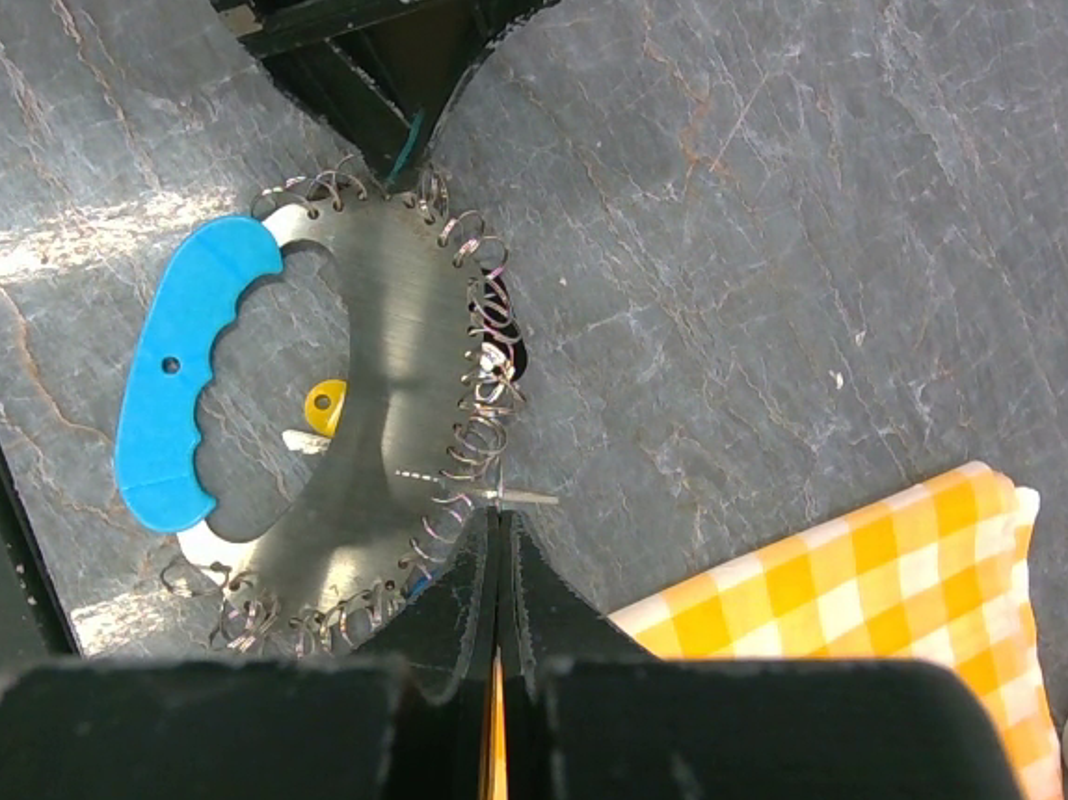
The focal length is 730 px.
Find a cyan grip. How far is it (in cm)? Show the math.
Location: (196, 371)
Endpoints: (146, 526), (234, 217)
Span in pixels = √((234 − 146)² + (526 − 217)²) = 321 px
Actual span ≈ 11.6 cm
Depth = focal length × actual span / span in pixels = 730 × 11.6 / 321 = 26.4 cm
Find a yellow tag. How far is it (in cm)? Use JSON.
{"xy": [322, 406], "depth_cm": 28.0}
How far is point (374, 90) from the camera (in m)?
0.213
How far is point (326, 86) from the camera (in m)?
0.213
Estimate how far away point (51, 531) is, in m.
0.249
